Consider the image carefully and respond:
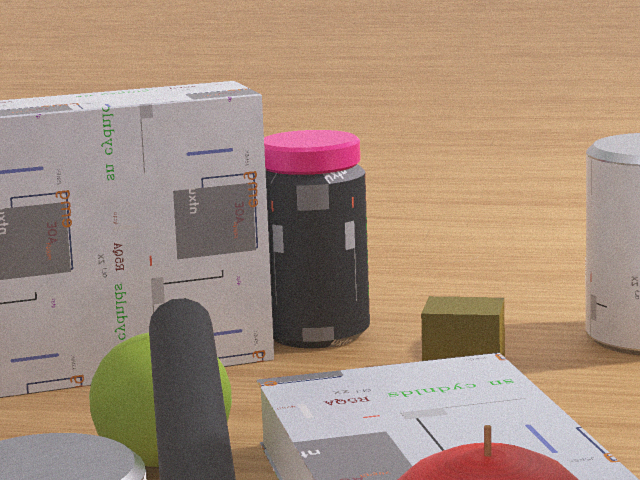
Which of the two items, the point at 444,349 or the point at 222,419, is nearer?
the point at 222,419

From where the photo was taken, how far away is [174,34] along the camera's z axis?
2.384 meters

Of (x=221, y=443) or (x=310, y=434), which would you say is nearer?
(x=221, y=443)

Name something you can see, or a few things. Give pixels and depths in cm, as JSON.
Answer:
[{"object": "block", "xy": [462, 327], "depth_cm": 82.4}]

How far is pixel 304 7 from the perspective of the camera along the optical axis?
8.838 ft

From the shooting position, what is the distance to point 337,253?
0.878 meters

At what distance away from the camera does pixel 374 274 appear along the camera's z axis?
40.95 inches

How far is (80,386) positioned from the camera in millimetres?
845

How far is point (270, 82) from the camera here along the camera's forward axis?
1878 mm

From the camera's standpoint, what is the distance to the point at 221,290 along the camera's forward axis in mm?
857

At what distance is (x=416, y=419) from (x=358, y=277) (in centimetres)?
21.1

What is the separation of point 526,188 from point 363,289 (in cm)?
40.6

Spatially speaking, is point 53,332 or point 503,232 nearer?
point 53,332

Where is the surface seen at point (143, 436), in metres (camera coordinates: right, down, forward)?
(-0.078, 0.087, 0.704)

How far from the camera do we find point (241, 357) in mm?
869

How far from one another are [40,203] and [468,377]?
240 mm

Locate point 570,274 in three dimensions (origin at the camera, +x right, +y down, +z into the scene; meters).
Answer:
(0.161, 0.022, 1.022)

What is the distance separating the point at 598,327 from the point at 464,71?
1064mm
